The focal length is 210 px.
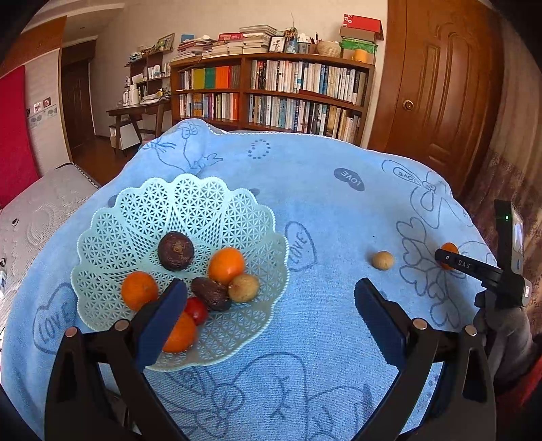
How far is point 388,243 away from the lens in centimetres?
27.4

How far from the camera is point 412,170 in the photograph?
18.34 inches

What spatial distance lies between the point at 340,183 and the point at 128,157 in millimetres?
2857

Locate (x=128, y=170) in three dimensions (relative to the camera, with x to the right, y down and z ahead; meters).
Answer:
(-0.211, -0.075, 0.251)

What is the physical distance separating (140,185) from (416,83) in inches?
57.47

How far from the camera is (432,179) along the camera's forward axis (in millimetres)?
451

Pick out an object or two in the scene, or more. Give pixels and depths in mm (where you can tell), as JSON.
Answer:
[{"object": "dark round fruit", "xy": [175, 251], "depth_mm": 195}, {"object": "mattress", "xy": [37, 210]}, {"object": "pale green lattice basket", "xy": [190, 193], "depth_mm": 248}, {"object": "wooden door", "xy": [437, 85]}]

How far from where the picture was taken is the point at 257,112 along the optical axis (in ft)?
4.321

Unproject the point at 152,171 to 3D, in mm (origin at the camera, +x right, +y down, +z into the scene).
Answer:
(-180, -74, 275)

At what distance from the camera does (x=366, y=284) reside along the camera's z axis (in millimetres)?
97

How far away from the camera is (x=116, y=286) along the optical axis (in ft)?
0.537

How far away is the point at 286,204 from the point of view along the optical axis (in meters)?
0.317

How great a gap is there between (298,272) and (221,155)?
311 millimetres

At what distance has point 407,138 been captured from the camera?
41.77 inches

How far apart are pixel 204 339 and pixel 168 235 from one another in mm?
111

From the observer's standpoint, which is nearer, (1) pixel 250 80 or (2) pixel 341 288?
(2) pixel 341 288

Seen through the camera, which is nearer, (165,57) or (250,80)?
(250,80)

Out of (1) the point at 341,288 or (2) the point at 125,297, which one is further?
(1) the point at 341,288
